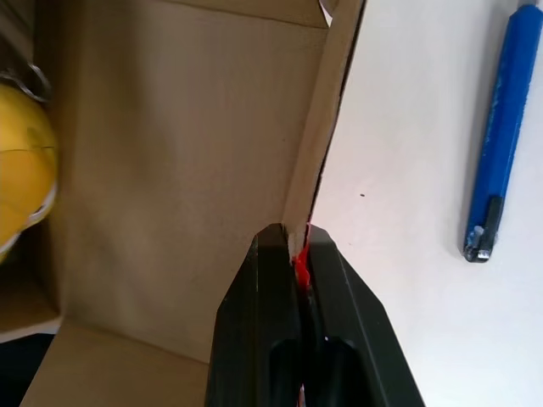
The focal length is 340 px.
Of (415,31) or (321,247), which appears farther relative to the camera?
(415,31)

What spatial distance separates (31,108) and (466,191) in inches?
8.00

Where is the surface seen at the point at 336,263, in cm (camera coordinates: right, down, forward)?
(1.5, 1.3, 7.0)

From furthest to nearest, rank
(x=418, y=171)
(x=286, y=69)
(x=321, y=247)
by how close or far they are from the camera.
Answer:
(x=418, y=171)
(x=286, y=69)
(x=321, y=247)

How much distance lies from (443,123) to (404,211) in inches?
1.93

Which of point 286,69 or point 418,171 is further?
point 418,171

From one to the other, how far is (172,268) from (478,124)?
0.546ft

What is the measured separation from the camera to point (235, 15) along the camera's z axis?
12.9 cm

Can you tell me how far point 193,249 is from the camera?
0.481ft

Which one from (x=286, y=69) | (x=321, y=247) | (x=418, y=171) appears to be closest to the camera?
(x=321, y=247)

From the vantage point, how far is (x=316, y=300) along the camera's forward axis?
0.206 ft

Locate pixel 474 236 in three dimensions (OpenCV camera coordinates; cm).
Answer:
(10.8, 1.8, 17.1)

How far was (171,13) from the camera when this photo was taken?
132 millimetres

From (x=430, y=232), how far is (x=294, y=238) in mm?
131

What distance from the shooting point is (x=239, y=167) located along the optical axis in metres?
0.137

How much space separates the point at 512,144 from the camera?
159mm

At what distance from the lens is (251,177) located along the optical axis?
5.36 inches

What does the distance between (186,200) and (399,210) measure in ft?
0.364

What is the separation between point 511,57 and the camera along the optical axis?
15.2 centimetres

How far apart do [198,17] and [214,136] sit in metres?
0.047

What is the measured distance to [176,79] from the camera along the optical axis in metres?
0.135

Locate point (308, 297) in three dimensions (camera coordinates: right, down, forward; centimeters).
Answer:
(0.8, 1.9, 6.5)
